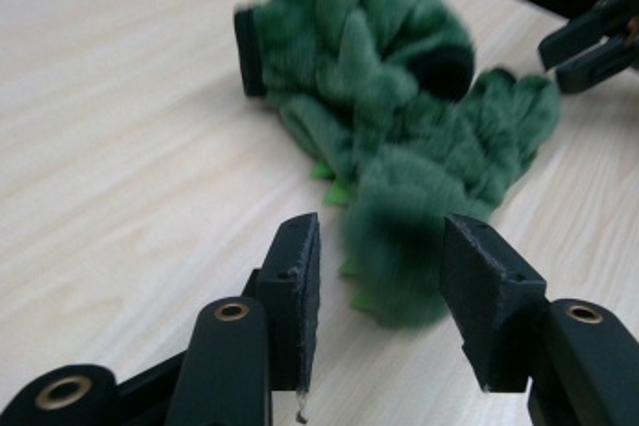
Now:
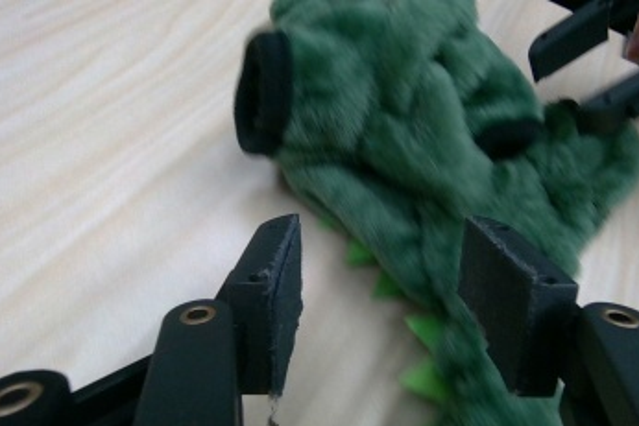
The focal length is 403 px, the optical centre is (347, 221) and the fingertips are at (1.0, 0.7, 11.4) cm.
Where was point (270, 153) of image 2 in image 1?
[262, 95]
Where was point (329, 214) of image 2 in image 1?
[305, 138]
